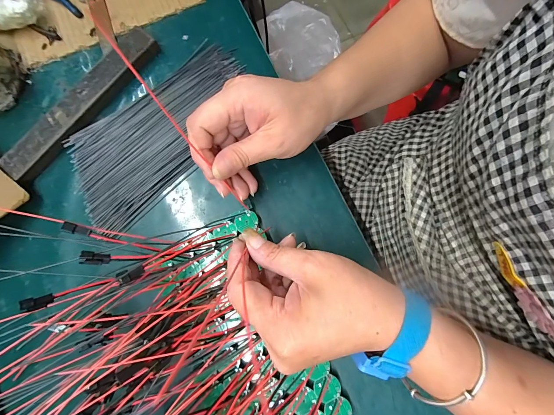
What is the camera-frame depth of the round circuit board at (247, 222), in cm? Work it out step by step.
Opposite edges: (233, 221), (258, 221)
True size parallel to the image plane ≈ 2.4 cm
Size in pixels = 258 − 233 = 25 px
Focal length ≈ 280 px
Depth = focal length × true size ÷ size in pixels = 280 × 2.4 ÷ 25 = 26.9 cm
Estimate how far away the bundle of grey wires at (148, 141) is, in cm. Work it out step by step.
Opposite edges: (79, 187), (243, 72)
True size parallel to the image plane ≈ 20.4 cm
Size in pixels = √((243 − 79)² + (187 − 72)²) = 200 px
Depth = focal length × true size ÷ size in pixels = 280 × 20.4 ÷ 200 = 28.6 cm
